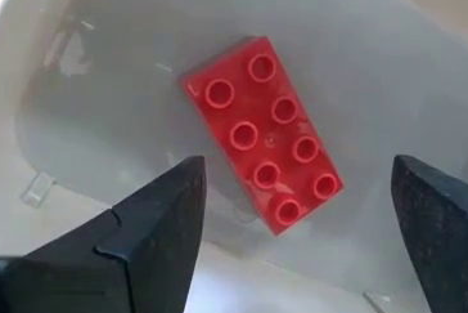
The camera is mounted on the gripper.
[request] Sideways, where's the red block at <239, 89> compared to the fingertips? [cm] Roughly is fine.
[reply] Something like 2 centimetres to the left.
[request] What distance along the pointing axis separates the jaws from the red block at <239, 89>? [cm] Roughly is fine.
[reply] 4 centimetres or so.
